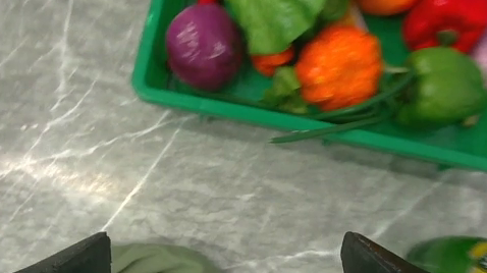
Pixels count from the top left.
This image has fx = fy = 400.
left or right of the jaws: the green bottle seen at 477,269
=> right
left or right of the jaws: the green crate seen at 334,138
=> right
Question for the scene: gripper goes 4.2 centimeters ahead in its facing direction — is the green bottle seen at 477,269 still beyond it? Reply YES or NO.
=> YES.
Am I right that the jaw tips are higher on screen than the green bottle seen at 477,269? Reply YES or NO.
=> YES.
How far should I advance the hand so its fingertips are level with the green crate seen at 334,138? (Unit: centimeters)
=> 18.5
